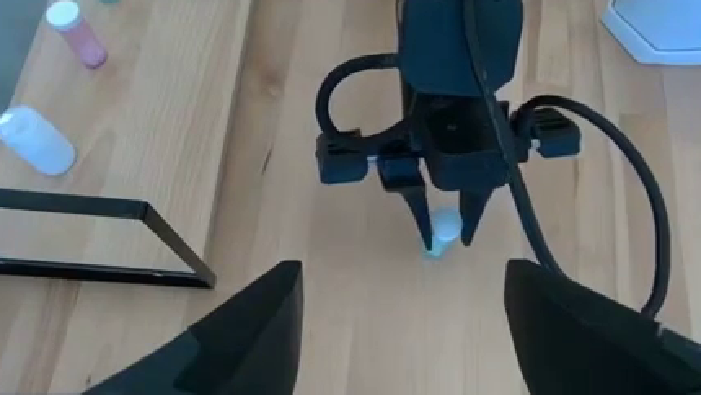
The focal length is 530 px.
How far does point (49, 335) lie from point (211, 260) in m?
0.144

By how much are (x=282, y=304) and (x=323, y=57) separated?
1.586 ft

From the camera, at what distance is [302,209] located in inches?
18.85

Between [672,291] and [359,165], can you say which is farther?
[672,291]

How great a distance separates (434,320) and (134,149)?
29.4 centimetres

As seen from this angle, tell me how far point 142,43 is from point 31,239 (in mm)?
201

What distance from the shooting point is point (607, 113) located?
518mm

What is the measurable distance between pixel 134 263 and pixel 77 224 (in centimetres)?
6.0

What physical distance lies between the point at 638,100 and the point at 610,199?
118mm

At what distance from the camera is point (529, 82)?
53.0 centimetres

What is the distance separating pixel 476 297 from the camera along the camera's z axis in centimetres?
45.1

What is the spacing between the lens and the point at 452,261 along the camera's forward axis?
1.516 feet

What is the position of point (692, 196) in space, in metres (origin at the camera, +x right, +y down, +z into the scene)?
(0.320, -0.001, 0.486)

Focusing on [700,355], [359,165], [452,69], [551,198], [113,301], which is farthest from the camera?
[551,198]

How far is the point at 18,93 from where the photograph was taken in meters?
0.466

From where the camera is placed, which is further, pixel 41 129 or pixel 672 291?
pixel 672 291

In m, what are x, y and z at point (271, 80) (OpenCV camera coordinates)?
(-0.080, -0.118, 0.528)

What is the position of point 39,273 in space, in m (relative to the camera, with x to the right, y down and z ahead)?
(-0.265, 0.065, 0.447)

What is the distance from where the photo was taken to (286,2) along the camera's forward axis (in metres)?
0.565

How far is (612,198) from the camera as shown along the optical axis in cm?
48.5

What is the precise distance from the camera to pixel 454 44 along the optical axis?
25.7 centimetres

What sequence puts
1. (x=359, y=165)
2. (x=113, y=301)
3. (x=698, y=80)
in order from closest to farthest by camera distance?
(x=359, y=165) < (x=113, y=301) < (x=698, y=80)

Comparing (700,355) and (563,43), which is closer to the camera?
(700,355)
